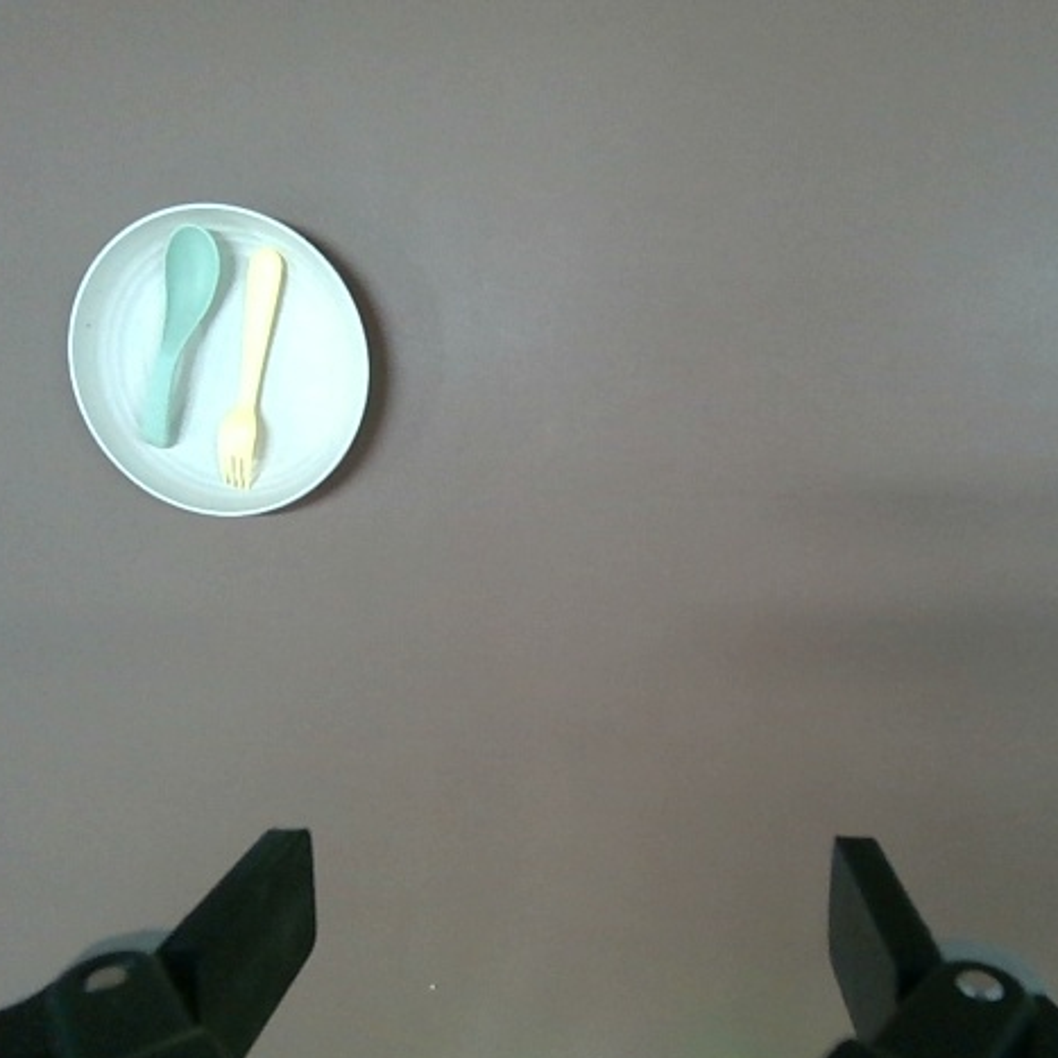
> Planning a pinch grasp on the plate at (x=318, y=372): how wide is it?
Approx. 198 mm.
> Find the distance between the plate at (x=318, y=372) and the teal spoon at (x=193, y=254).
Approx. 105 mm.
